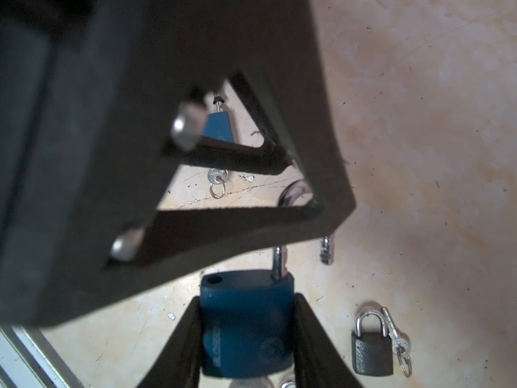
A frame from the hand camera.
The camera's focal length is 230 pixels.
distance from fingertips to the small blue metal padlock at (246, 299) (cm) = 1.8
